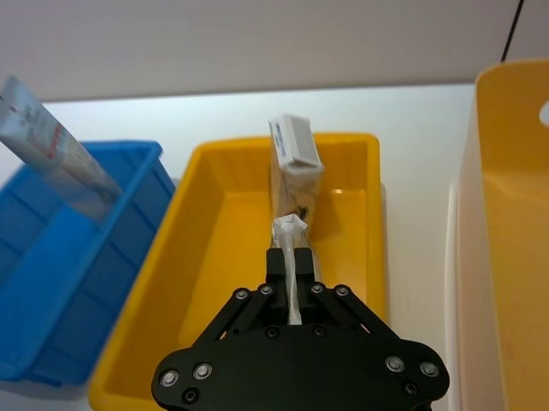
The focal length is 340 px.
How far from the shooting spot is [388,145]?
1.305ft

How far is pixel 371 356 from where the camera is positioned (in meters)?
0.105

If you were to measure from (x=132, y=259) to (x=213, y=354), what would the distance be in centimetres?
25.6

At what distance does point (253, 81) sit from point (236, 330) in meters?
0.454

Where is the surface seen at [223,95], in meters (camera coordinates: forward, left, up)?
(0.534, 0.083, 0.174)

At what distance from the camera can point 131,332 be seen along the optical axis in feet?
0.766

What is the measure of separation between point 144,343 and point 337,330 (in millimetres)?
185

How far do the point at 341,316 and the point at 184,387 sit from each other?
67 millimetres

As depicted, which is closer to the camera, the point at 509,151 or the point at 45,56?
the point at 509,151

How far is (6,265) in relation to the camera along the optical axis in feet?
1.216

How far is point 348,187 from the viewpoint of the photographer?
0.353m

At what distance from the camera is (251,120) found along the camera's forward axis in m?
0.480

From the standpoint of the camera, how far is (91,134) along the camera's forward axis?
54.0 centimetres

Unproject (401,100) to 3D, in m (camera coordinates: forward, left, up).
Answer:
(0.444, -0.166, 0.139)

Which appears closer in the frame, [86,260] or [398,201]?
[86,260]

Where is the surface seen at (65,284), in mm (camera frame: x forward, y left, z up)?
(358, 225, -86)

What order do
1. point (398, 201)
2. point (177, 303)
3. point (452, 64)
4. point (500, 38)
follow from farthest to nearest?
point (452, 64) → point (500, 38) → point (398, 201) → point (177, 303)

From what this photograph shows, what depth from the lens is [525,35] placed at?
38.7cm

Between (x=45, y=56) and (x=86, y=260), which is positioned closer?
(x=86, y=260)

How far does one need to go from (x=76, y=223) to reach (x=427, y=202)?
404 millimetres

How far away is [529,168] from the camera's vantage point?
0.319 meters

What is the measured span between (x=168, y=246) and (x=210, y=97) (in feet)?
1.080

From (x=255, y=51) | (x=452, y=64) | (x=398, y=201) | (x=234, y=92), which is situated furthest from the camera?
(x=234, y=92)
